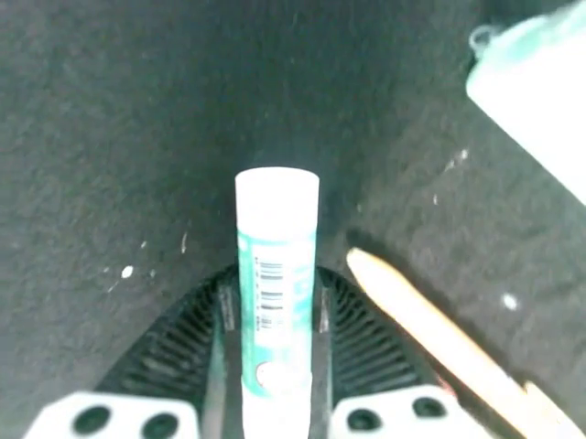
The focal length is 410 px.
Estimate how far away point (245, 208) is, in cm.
11.3
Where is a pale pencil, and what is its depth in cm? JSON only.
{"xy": [431, 329], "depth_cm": 13.8}
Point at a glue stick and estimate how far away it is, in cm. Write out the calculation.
Pixel: (276, 248)
Edge pixels: (241, 302), (312, 302)
Apparent span = 312 - 241 = 71 px
Real span ~ 2.1 cm
Depth = focal length * real span / apparent span = 410 * 2.1 / 71 = 12.1 cm
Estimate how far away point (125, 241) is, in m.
0.135
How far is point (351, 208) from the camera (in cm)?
13.2
